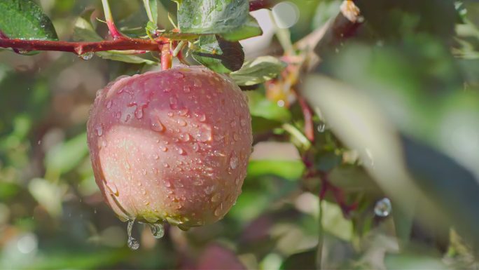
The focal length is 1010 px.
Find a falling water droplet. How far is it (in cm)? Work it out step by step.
Location: (131, 239)
Edge pixels: (129, 220), (134, 250)
Apparent span = √((134 − 129)² + (250 − 220)²) = 30 px
Physical span ≈ 1.5 cm
Distance = focal length × physical span / apparent span = 1010 × 1.5 / 30 = 50.5 cm
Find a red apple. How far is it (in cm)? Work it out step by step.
Location: (170, 145)
Edge pixels: (90, 155), (251, 135)
Apparent span = √((251 − 90)² + (155 − 135)²) = 162 px
Physical span ≈ 7.0 cm
Distance = focal length × physical span / apparent span = 1010 × 7.0 / 162 = 43.6 cm
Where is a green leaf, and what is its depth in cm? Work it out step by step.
Location: (258, 71)
Edge pixels: (232, 78), (284, 62)
Apparent span = √((284 − 232)² + (78 − 62)²) = 54 px
Physical span ≈ 2.7 cm
Distance = focal length × physical span / apparent span = 1010 × 2.7 / 54 = 50.5 cm
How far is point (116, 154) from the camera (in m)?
0.434
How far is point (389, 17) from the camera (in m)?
0.534
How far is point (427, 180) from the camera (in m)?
0.466
